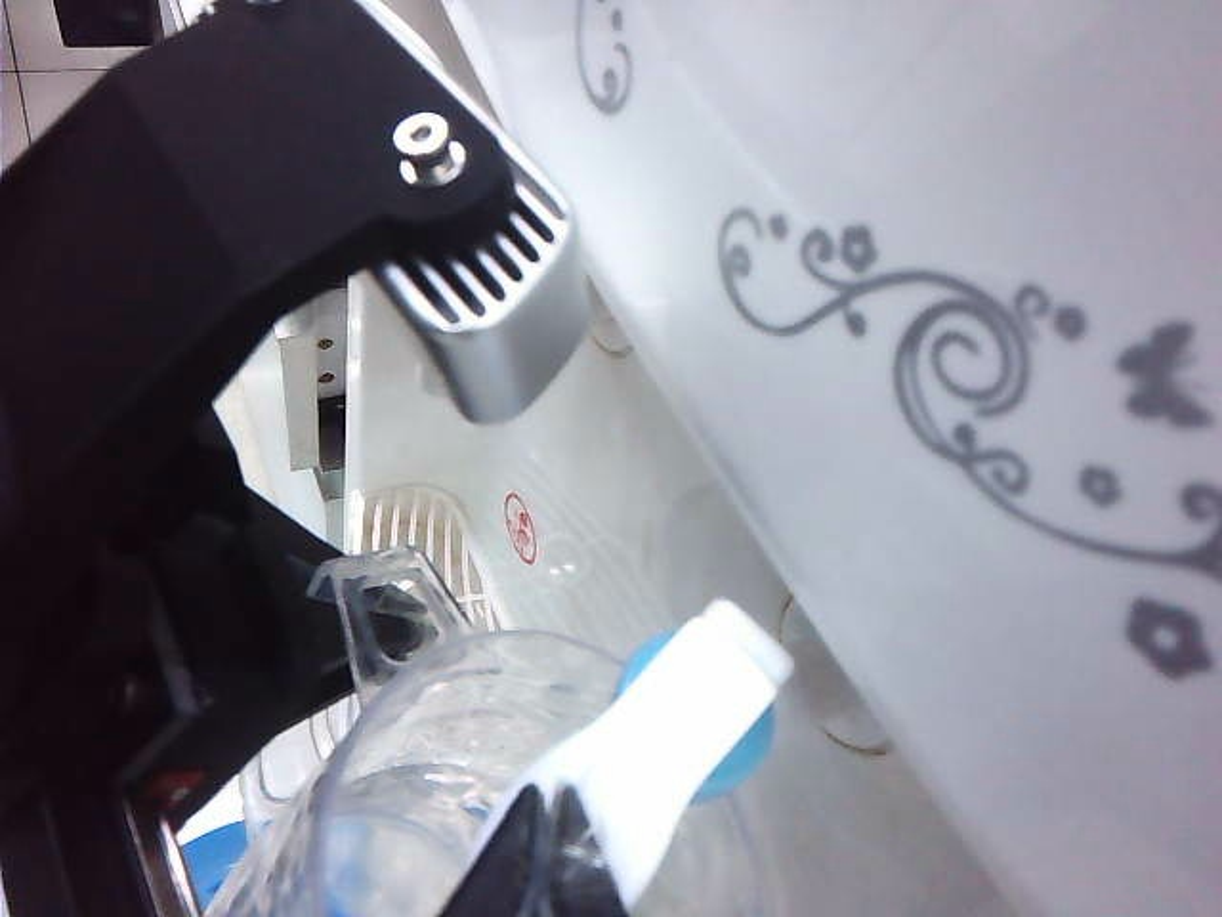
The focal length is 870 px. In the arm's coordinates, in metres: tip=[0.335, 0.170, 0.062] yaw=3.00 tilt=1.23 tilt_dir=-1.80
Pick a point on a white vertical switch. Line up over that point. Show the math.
White vertical switch: pixel (659, 734)
Going straight down, the gripper lands at: (541, 793)
Gap right in the image ≈ 0.013 m
Gap up in the image ≈ 0.008 m
Image right, in the arm's axes = (cos(yaw), sin(yaw)) = (cos(3.00), sin(3.00)) = (-0.990, 0.141)
Image up, in the arm's axes = (-sin(yaw), cos(yaw)) = (-0.141, -0.990)
Move = gap right × image right + gap up × image up = 0.013 × (-0.990, 0.141) + 0.008 × (-0.141, -0.990) = (-0.014, -0.006) m
New position = tip + move = (0.335, 0.170) + (-0.014, -0.006) = (0.321, 0.164) m
Distance to move = √((-0.014)² + (-0.006)²) = 0.015 m
Lined up before moving (within 0.02 m)? 0.015 < 0.02, so yes
